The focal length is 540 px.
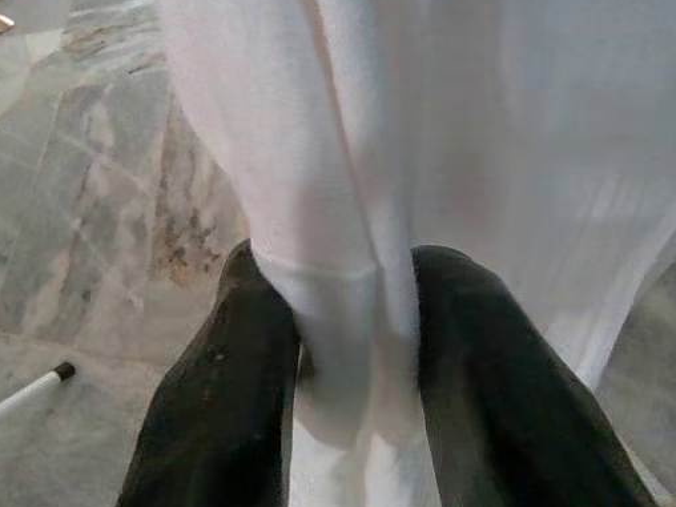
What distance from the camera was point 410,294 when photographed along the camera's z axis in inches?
2.95

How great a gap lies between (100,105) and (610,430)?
1481 millimetres

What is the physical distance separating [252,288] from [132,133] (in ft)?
4.338

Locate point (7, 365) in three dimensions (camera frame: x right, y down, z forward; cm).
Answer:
(-58.5, 19.8, 94.1)

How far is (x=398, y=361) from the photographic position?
0.266ft

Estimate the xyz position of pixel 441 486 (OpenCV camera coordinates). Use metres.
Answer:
(0.013, 0.030, 0.071)

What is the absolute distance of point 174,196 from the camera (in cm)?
112.9

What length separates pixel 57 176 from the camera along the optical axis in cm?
120.7

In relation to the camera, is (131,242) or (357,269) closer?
(357,269)

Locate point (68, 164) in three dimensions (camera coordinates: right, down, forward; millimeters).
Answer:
(-625, -207, 1227)

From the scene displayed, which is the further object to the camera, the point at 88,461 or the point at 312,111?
the point at 88,461

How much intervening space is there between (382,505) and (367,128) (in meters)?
0.083

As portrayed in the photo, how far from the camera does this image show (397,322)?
0.077 metres

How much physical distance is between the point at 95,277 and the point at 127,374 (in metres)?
0.231

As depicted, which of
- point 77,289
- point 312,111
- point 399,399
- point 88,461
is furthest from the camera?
point 77,289

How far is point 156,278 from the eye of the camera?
1.013 metres

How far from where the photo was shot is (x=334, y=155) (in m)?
0.066

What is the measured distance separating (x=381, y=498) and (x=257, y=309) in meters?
0.068

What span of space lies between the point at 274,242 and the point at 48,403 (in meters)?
0.980

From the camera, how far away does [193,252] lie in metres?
1.038

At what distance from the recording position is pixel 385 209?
7.0 centimetres

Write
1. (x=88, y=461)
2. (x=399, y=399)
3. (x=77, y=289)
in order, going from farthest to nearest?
1. (x=77, y=289)
2. (x=88, y=461)
3. (x=399, y=399)

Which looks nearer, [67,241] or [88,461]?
[88,461]
